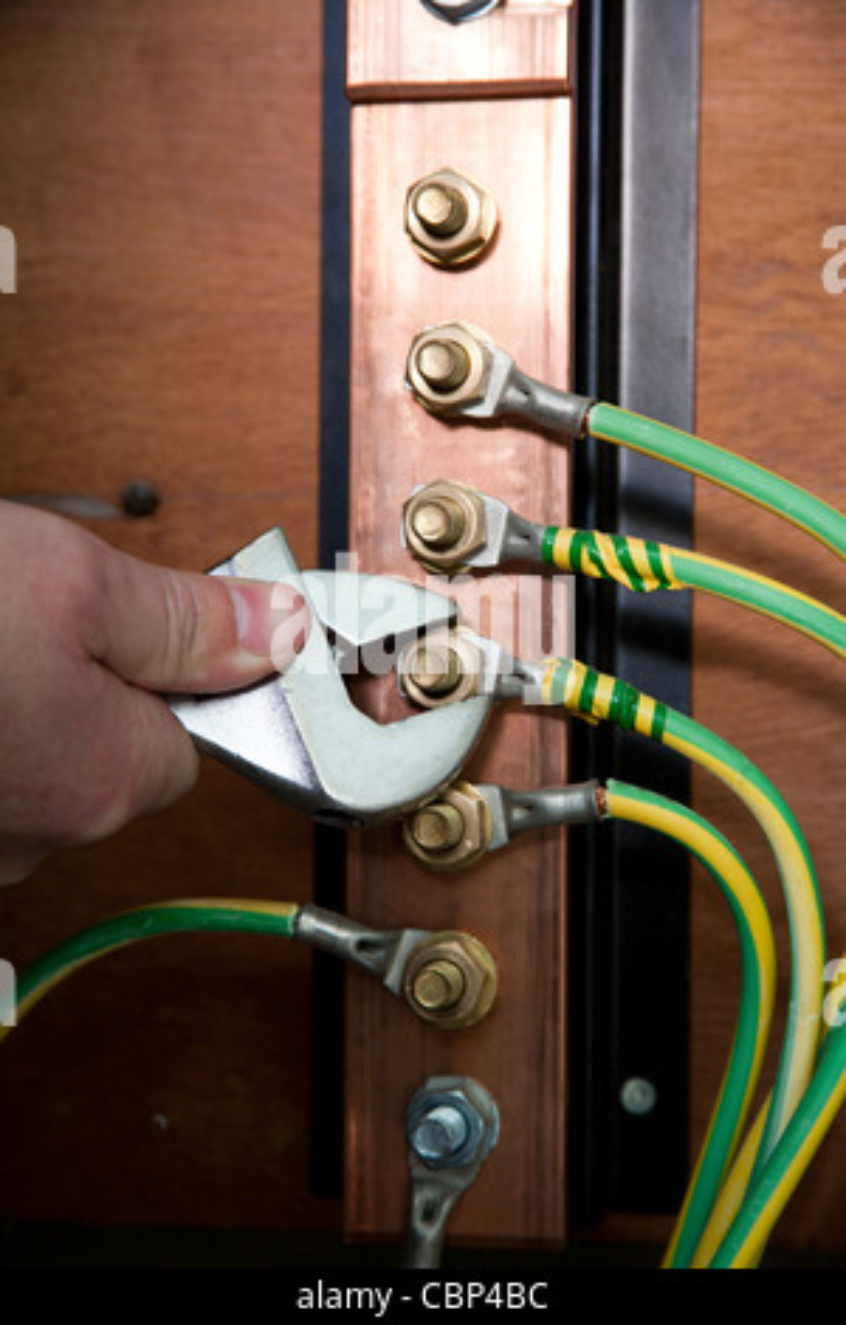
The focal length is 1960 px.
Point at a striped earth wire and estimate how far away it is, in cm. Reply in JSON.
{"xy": [768, 816], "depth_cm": 41.7}
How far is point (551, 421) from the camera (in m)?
0.426
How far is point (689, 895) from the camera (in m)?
0.493
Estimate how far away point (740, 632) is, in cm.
48.7
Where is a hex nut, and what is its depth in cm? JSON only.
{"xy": [469, 971], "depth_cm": 42.7}
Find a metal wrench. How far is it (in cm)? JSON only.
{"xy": [320, 706], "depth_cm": 41.4}
